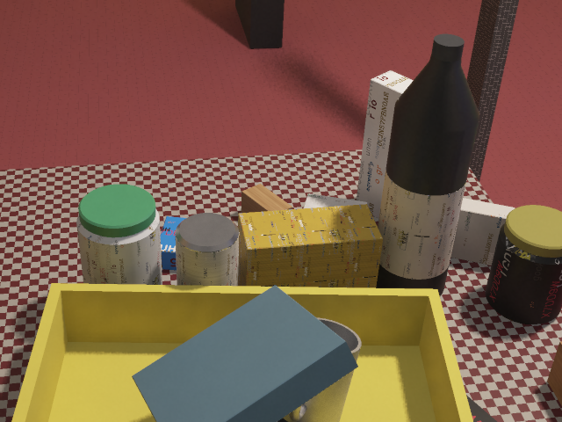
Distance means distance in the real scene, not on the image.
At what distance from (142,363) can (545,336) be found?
0.446 meters

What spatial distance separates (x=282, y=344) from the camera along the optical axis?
2.367 ft

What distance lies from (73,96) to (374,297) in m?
1.976

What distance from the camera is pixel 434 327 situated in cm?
85.9

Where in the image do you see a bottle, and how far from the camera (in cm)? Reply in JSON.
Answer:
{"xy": [427, 171], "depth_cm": 88.2}

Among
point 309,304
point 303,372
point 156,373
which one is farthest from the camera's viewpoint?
point 309,304

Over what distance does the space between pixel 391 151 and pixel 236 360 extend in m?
0.302

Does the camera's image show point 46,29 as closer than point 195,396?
No

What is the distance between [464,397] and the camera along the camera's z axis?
774 mm

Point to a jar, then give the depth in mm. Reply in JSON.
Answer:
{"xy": [119, 236], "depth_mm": 864}

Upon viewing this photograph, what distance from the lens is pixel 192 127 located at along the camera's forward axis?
8.322 feet

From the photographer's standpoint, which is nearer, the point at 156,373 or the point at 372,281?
the point at 156,373

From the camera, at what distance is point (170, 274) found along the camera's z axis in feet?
3.326

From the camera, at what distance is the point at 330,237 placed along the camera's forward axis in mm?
920

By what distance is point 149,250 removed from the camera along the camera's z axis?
2.926 feet

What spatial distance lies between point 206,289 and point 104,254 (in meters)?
0.111

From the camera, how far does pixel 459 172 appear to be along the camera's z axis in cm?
89.2

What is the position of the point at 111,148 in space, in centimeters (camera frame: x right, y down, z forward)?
(-48.0, -17.8, 242.4)

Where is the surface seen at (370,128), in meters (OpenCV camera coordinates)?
(0.112, -0.103, 1.071)
